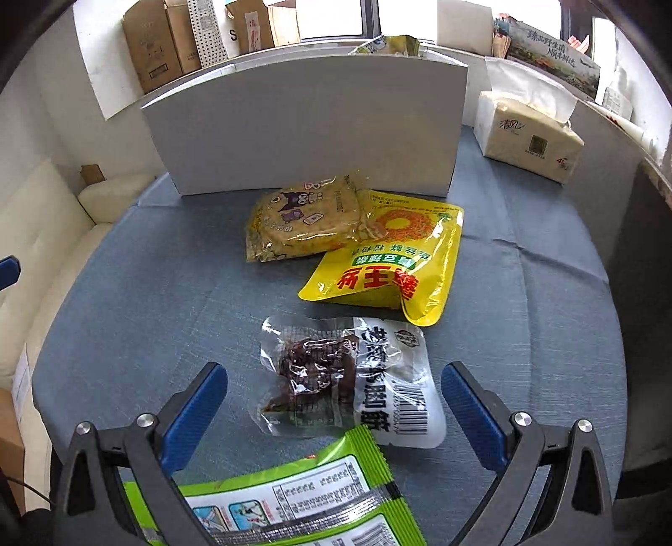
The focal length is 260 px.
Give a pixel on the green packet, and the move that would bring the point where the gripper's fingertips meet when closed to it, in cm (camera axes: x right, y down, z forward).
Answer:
(294,500), offset (-1.7, 5.4, -4.6)

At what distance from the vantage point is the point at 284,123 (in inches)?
6.66

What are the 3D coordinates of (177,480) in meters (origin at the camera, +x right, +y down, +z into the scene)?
(-0.088, 0.108, 0.097)

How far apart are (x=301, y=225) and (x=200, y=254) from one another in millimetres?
91

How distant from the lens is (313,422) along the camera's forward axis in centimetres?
11.3

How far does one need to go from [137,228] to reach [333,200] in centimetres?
22.9

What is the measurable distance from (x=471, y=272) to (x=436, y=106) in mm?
121

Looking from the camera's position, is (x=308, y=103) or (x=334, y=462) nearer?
(x=334, y=462)

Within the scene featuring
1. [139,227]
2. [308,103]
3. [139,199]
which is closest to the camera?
[308,103]

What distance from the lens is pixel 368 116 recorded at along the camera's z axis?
0.156 m

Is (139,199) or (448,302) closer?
(448,302)

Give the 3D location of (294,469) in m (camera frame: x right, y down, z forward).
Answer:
(-0.017, 0.081, 0.096)

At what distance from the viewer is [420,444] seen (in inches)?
3.64

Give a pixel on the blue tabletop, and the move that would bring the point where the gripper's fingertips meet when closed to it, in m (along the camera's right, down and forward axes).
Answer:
[147, 303], offset (-0.148, -0.027, 0.039)

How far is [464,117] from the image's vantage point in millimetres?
307

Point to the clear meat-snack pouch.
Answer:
[349,378]

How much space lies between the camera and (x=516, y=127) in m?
0.194

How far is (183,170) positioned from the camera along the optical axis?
0.712 feet

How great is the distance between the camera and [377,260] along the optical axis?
0.142 metres
